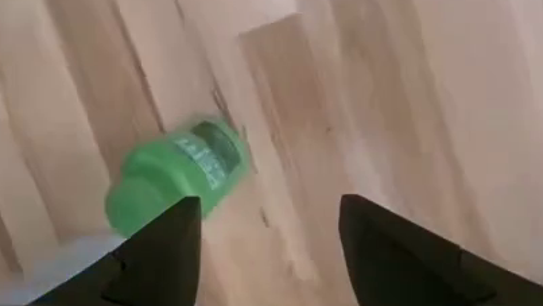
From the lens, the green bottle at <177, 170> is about 148 mm away.
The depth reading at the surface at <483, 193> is 208 mm.
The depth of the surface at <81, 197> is 249 mm.
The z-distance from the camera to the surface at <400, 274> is 79 mm.
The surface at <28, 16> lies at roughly 232 mm from the camera.
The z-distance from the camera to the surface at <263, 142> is 222 mm.
